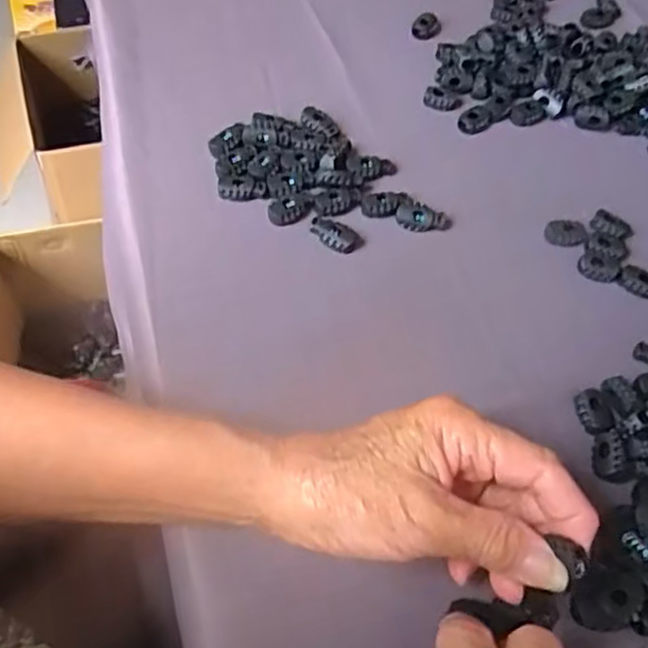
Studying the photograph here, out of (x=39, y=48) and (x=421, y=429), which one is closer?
(x=421, y=429)

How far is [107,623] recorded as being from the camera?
379 mm

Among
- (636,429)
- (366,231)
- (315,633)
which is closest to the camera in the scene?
(315,633)

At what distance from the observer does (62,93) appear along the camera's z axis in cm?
105.0

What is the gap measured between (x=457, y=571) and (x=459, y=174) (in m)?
0.251

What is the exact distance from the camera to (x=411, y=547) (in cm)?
26.9

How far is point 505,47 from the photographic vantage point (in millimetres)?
496

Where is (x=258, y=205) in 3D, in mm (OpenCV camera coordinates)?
(-39, -71, 416)

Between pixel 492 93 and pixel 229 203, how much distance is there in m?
0.203

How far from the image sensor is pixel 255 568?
318 millimetres

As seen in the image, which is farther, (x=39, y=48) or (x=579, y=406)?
(x=39, y=48)

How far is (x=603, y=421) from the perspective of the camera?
14.08 inches

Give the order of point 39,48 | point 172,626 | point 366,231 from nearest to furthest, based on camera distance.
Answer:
point 172,626, point 366,231, point 39,48

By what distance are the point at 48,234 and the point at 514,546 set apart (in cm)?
71.3

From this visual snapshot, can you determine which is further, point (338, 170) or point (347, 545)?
point (338, 170)

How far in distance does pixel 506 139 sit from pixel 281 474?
0.985 ft

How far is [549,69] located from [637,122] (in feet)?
0.230

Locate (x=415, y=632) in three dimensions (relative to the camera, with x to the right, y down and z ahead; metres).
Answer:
(0.038, 0.128, 0.298)

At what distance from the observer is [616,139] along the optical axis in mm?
474

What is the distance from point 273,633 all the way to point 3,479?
13.1 cm

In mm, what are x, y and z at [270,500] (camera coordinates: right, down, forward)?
(-21, 68, 275)

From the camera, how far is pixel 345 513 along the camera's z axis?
268 millimetres

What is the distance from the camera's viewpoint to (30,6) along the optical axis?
114.5cm
